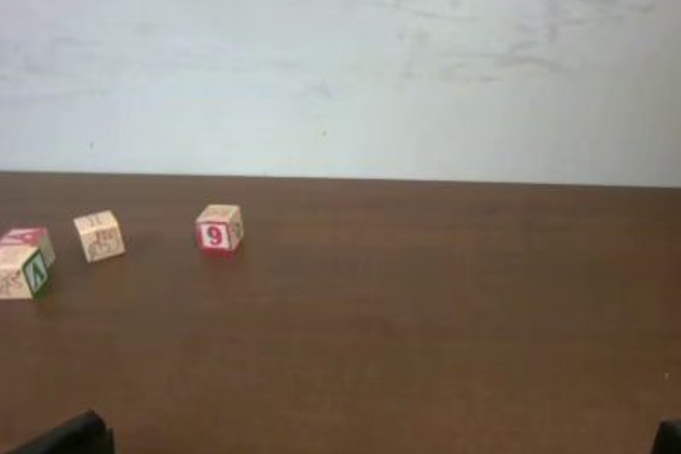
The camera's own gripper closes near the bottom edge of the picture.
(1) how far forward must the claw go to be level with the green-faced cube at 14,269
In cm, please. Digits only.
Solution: 28.9
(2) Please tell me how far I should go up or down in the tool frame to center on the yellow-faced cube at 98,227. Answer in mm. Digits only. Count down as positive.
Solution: 111
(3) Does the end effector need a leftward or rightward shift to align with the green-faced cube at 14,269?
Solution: left
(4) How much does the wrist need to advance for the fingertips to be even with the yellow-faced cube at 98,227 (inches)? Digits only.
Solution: 13.9
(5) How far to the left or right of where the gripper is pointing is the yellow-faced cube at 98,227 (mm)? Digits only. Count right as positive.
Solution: -236
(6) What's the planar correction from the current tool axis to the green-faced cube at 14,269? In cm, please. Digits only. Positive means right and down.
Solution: -27.1, 11.7
